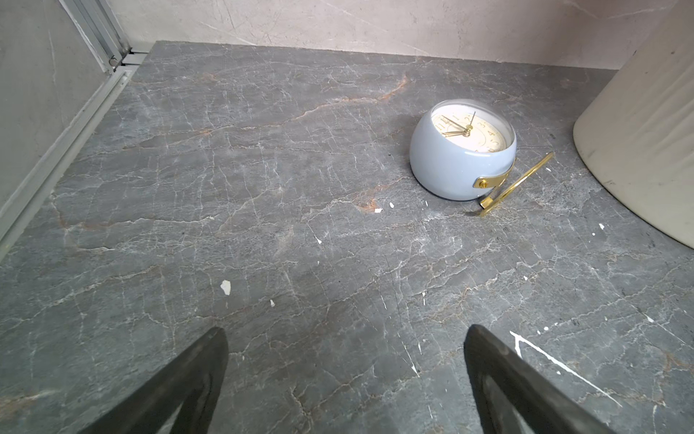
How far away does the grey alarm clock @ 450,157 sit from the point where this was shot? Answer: 194 millimeters
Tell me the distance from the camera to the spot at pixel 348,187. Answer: 226 millimeters
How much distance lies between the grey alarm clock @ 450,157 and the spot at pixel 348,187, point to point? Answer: 89 millimeters
